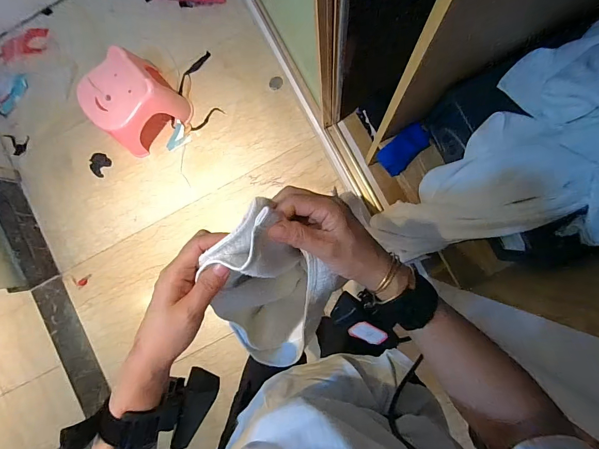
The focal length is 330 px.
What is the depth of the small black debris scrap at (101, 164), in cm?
141.4
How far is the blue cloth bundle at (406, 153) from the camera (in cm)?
90.9
